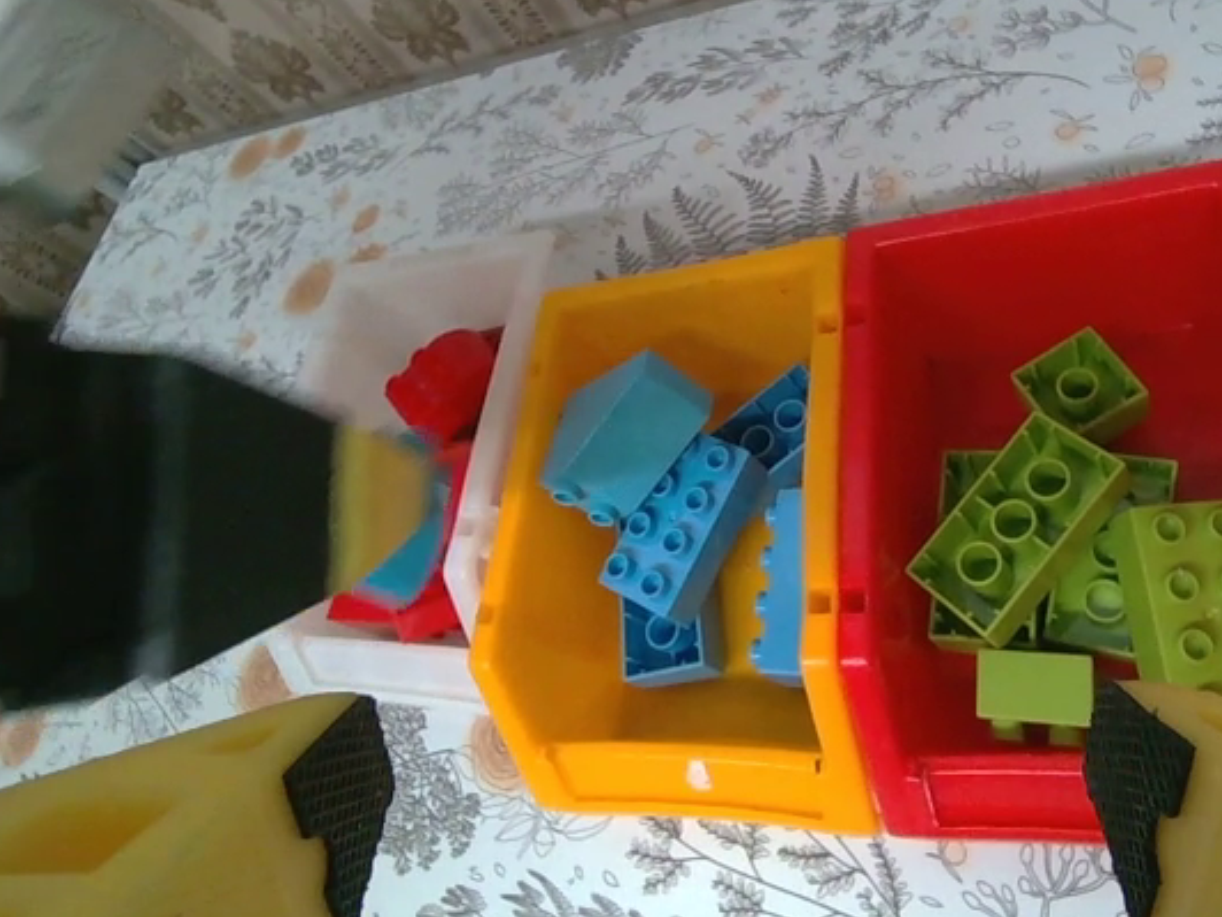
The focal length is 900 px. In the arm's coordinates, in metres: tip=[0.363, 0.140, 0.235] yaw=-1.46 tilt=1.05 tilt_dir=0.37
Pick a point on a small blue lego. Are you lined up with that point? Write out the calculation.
Small blue lego: pixel (676, 543)
Going straight down, the gripper lands at: (1023, 849)
Offset right in the picture ≈ -0.097 m
Offset up in the picture ≈ 0.098 m
Picture right, in the arm's axes = (cos(yaw), sin(yaw)) = (cos(-1.46), sin(-1.46)) = (0.111, -0.994)
Picture up, in the arm's axes = (-sin(yaw), cos(yaw)) = (0.994, 0.111)
Move = offset right × picture right + offset up × picture up = -0.097 × (0.111, -0.994) + 0.098 × (0.994, 0.111) = (0.087, 0.107) m
Target = tip + move = (0.363, 0.140) + (0.087, 0.107) = (0.450, 0.247) m
Distance to move = √(0.087² + 0.107²) = 0.138 m
Lined up (within 0.02 m)? 0.138 ≥ 0.02, so no
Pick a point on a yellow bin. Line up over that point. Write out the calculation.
Yellow bin: pixel (552, 653)
Going straight down, the gripper lands at: (1023, 849)
Offset right in the picture ≈ -0.143 m
Offset up in the picture ≈ 0.065 m
Picture right, in the arm's axes = (cos(yaw), sin(yaw)) = (cos(-1.46), sin(-1.46)) = (0.111, -0.994)
Picture up, in the arm's axes = (-sin(yaw), cos(yaw)) = (0.994, 0.111)
Move = offset right × picture right + offset up × picture up = -0.143 × (0.111, -0.994) + 0.065 × (0.994, 0.111) = (0.049, 0.149) m
Target = tip + move = (0.363, 0.140) + (0.049, 0.149) = (0.412, 0.289) m
Distance to move = √(0.049² + 0.149²) = 0.157 m
Lined up already (within 0.02 m)? 0.157 ≥ 0.02, so no
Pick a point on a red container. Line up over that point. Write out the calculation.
Red container: pixel (1161, 260)
Going straight down, the gripper lands at: (1023, 849)
Offset right in the picture ≈ 0.075 m
Offset up in the picture ≈ 0.156 m
Picture right, in the arm's axes = (cos(yaw), sin(yaw)) = (cos(-1.46), sin(-1.46)) = (0.111, -0.994)
Picture up, in the arm's axes = (-sin(yaw), cos(yaw)) = (0.994, 0.111)
Move = offset right × picture right + offset up × picture up = 0.075 × (0.111, -0.994) + 0.156 × (0.994, 0.111) = (0.163, -0.057) m
Target = tip + move = (0.363, 0.140) + (0.163, -0.057) = (0.526, 0.083) m
Distance to move = √(0.163² + (-0.057)²) = 0.173 m
Lined up already (within 0.02 m)? 0.173 ≥ 0.02, so no
